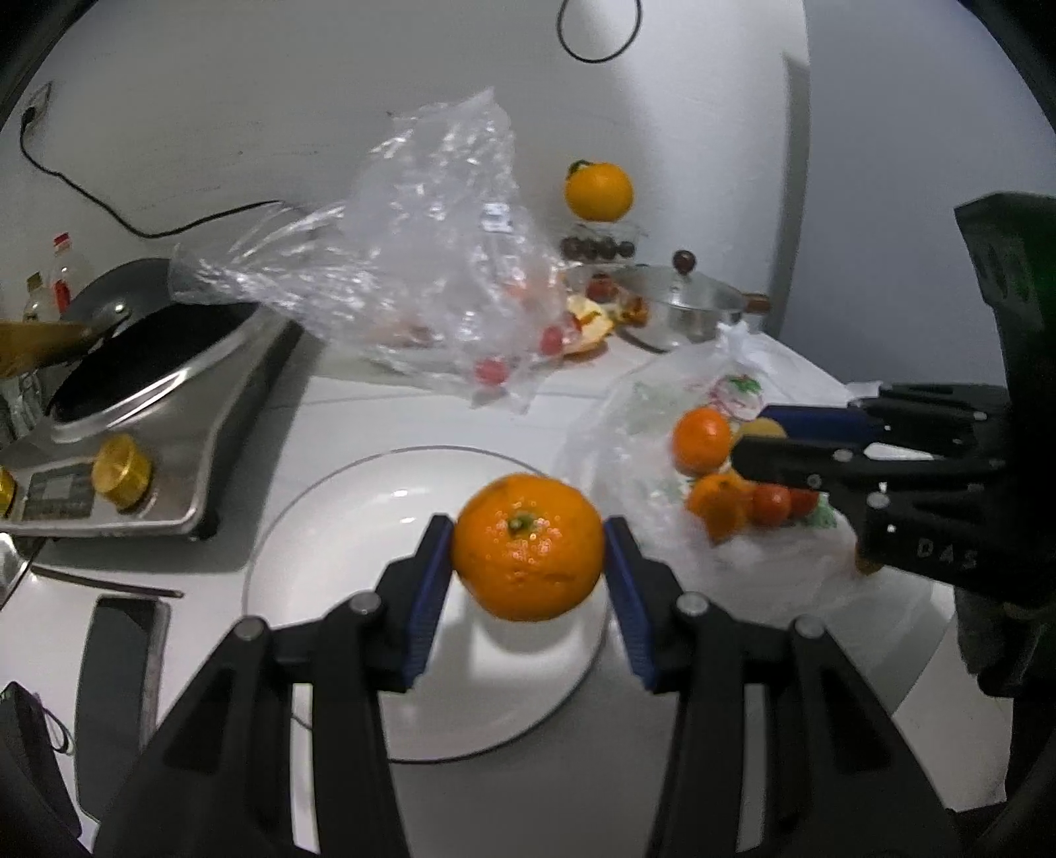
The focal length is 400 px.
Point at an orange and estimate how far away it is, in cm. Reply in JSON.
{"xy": [529, 537], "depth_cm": 10.0}
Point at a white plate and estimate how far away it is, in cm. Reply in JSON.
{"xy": [493, 677], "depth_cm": 15.2}
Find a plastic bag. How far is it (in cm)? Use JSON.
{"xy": [430, 272], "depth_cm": 30.7}
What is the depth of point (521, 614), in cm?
10.1
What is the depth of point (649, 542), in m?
0.219
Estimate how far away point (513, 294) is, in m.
0.342
